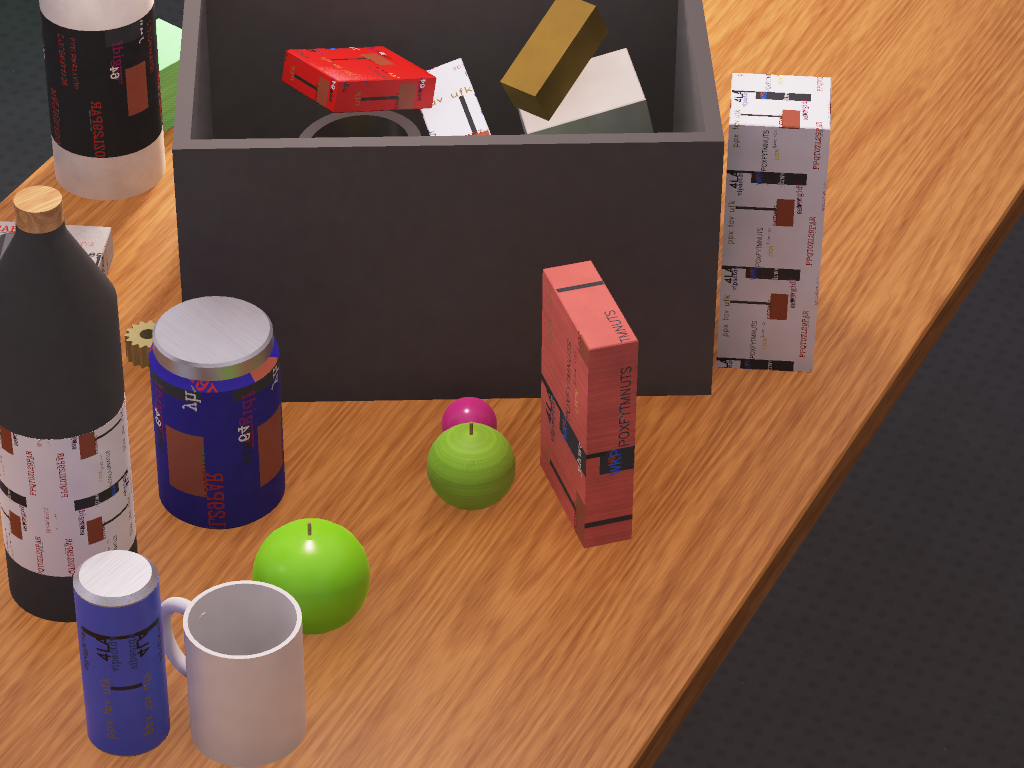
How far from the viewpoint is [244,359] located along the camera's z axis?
2.23 m

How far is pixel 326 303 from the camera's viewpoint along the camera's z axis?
7.785ft

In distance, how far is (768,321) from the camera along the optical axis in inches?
95.72

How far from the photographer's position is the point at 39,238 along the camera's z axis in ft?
6.82

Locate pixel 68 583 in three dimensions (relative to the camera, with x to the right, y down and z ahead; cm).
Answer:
(-29.4, 13.2, 221.0)

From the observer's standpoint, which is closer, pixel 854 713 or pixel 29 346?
pixel 29 346

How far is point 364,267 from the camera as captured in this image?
2.35m

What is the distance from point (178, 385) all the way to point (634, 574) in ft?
1.10

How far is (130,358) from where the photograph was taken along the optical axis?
2461 mm

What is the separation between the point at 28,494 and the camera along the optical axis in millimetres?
2169

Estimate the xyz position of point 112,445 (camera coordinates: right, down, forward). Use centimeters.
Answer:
(-25.9, 4.0, 216.5)

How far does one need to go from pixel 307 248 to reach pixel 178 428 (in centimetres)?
17.3

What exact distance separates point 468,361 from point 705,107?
0.833ft

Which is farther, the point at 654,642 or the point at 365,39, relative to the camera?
the point at 365,39

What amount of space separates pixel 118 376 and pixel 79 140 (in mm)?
497

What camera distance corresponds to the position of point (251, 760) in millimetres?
2117

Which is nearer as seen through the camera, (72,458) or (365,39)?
(72,458)
